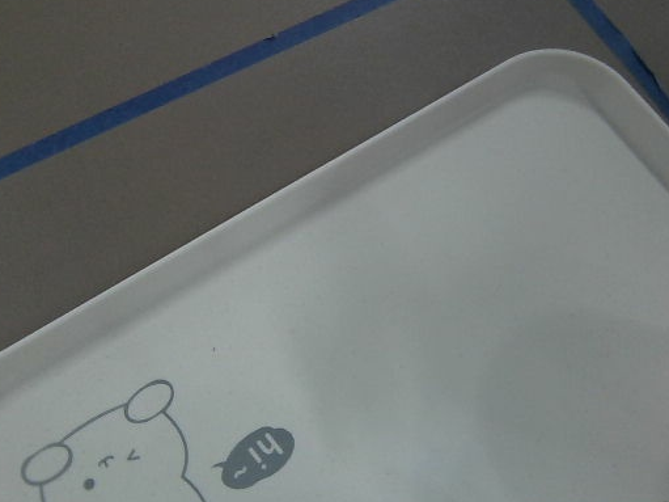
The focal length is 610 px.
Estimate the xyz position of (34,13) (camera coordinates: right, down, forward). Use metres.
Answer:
(-0.140, -0.111, 0.282)

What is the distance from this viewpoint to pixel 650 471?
21.4cm

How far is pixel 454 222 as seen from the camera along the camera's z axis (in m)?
0.246

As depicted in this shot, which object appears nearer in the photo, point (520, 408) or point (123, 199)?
point (520, 408)

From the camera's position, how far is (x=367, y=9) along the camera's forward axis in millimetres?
285

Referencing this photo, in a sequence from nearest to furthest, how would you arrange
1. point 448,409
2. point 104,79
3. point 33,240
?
point 448,409, point 33,240, point 104,79

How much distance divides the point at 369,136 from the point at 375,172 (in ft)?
0.063

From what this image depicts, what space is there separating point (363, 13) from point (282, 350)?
0.160 meters

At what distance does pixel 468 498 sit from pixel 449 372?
44 millimetres

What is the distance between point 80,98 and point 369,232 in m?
0.141

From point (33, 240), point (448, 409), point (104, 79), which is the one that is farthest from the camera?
point (104, 79)

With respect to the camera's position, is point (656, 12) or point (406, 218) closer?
point (406, 218)

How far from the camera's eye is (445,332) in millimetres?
231

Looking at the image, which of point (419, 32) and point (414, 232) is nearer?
point (414, 232)

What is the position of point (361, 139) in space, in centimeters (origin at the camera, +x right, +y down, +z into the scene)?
(1.2, -4.7, 26.1)

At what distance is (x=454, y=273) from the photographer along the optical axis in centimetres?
23.9

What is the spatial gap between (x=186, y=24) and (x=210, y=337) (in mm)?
148

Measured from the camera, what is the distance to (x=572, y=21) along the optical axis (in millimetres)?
282

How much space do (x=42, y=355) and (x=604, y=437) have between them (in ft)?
0.677

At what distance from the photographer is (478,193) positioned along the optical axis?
0.250m

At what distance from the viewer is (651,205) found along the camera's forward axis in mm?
248

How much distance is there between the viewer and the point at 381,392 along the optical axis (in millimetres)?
223

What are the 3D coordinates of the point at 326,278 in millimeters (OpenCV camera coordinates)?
(-3, 11, 237)
